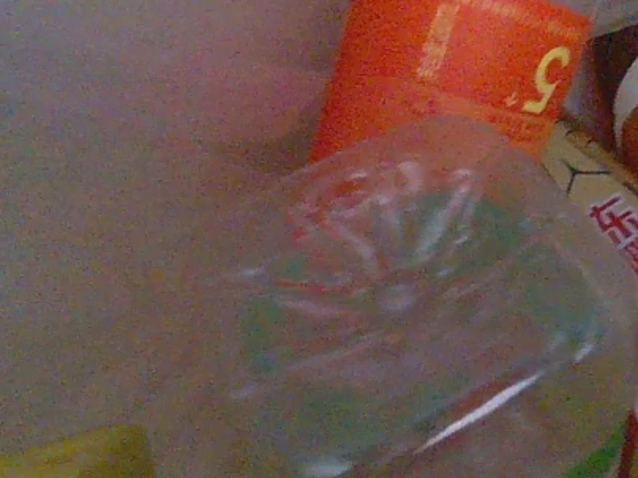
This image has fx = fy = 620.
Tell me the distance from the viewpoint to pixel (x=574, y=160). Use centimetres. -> 19.4 centimetres.
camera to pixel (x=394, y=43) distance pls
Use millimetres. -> 133 millimetres.
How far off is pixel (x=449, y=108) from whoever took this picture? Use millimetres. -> 130 millimetres.
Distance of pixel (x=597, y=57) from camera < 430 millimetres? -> Yes.
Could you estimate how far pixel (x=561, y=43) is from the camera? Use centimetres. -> 12.9 centimetres.
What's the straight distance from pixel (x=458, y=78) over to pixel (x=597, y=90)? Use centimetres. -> 10.0 centimetres.
